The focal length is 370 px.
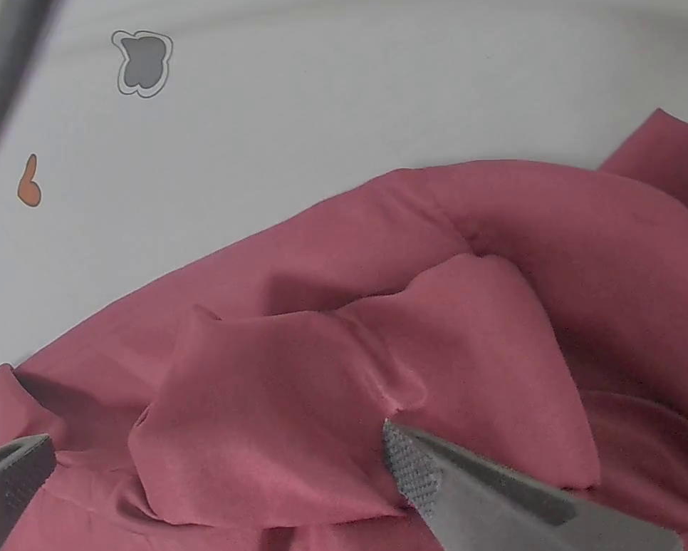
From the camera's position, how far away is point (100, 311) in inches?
6.68

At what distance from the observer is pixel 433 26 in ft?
0.40

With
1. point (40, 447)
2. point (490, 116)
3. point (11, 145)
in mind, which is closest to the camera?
point (40, 447)

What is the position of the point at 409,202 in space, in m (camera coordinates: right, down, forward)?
(0.021, -0.022, 0.117)

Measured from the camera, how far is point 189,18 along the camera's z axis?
0.494 ft

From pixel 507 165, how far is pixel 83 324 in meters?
0.21

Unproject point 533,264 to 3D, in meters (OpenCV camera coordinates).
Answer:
(0.055, -0.003, 0.107)

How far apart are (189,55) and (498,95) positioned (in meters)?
0.14

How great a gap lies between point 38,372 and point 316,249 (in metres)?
0.21

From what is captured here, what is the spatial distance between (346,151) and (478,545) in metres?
0.12

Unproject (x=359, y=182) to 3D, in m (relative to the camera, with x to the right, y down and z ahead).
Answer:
(0.006, -0.033, 0.134)

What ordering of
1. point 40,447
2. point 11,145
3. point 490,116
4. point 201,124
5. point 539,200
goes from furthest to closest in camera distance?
point 11,145 > point 201,124 > point 490,116 > point 539,200 > point 40,447

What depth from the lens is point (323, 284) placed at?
0.13m

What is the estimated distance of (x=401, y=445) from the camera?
0.283 ft

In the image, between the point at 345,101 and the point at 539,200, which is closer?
the point at 539,200

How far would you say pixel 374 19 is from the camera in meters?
0.13

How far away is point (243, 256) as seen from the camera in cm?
13.7

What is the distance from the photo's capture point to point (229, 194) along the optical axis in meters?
0.15

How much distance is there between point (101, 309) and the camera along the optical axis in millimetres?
171

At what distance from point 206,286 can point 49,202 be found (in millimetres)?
159

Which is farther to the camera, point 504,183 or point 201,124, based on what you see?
point 201,124

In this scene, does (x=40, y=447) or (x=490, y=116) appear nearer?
(x=40, y=447)

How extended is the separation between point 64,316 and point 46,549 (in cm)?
19.6
